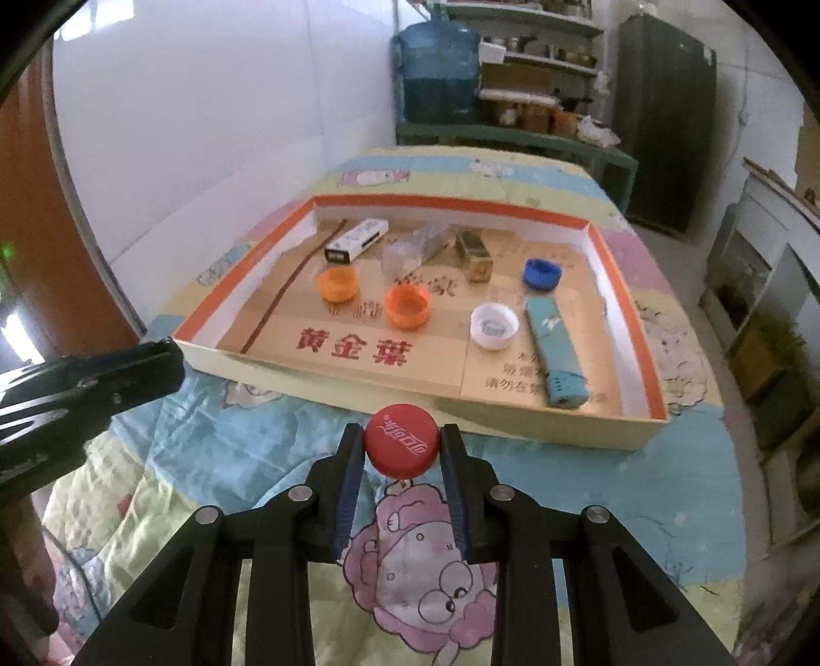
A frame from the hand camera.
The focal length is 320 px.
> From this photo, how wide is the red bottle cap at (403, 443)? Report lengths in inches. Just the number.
1.1
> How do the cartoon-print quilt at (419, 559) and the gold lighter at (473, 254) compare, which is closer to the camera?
cartoon-print quilt
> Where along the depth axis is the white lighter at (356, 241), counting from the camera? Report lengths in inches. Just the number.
10.3
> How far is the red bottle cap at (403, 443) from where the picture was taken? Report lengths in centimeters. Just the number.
11.4
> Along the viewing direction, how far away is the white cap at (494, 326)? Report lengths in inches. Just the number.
7.6
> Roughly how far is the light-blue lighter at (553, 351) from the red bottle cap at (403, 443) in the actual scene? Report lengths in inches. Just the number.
4.5
